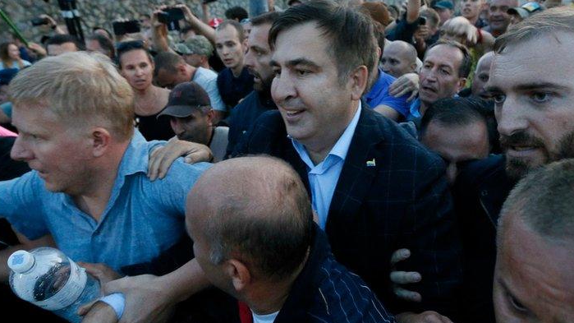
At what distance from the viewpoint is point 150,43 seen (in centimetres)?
944

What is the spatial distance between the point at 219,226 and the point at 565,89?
4.05 ft

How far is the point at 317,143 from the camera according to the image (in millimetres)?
2008

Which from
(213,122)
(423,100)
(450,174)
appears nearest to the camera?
(450,174)

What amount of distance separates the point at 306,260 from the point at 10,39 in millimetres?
13424

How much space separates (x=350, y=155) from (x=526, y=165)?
0.68m

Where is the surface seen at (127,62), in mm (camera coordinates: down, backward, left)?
(-1012, -4567, 1619)

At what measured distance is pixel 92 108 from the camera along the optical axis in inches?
68.7

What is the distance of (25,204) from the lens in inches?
78.3

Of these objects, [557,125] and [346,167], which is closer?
[557,125]

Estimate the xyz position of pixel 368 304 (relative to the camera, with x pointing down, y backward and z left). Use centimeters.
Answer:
(46, -137, -26)

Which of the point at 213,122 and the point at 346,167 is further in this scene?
the point at 213,122

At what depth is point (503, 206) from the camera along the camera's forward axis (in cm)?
107

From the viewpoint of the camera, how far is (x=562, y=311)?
2.73 ft

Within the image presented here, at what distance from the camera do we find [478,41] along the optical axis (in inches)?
212

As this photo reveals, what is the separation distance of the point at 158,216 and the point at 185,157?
0.27 meters

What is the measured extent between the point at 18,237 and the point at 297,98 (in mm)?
1541

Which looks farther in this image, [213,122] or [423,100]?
[213,122]

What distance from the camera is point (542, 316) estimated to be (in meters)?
0.88

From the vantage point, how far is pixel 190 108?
3.54m

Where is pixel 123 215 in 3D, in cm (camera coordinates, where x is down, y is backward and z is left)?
(22, -181, 66)

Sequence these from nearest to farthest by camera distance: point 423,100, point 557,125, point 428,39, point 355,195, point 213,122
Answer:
point 557,125
point 355,195
point 423,100
point 213,122
point 428,39

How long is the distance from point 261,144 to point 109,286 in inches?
36.5
